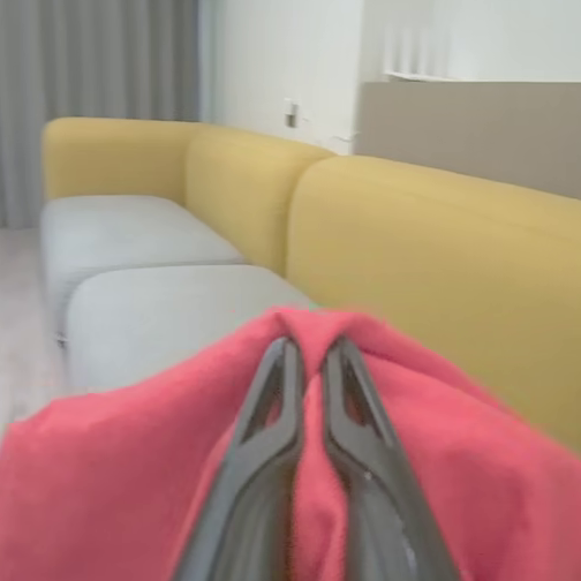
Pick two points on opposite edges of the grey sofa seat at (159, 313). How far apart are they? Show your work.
Actual size ~ 55.3 cm
Opposite edges: (69, 344), (276, 275)
Size in the image = sqrt((276 - 69)**2 + (344 - 275)**2) = 218 px
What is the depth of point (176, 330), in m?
1.111
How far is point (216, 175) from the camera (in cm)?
221.0
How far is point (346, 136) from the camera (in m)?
1.935
